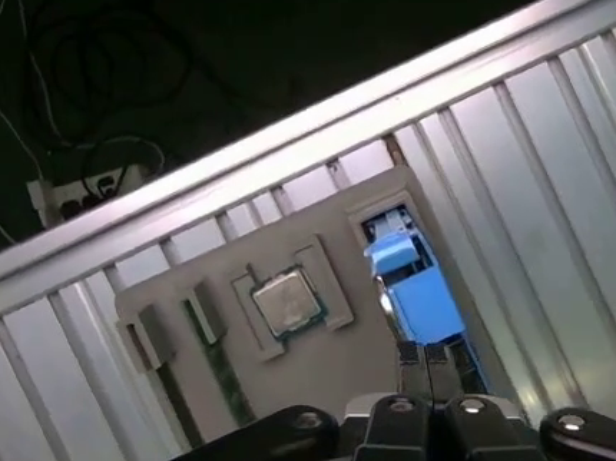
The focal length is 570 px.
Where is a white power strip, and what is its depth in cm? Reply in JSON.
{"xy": [53, 201], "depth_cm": 115.7}
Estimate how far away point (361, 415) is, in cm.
11.2
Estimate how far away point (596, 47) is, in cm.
37.2
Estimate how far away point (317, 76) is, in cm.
119.8
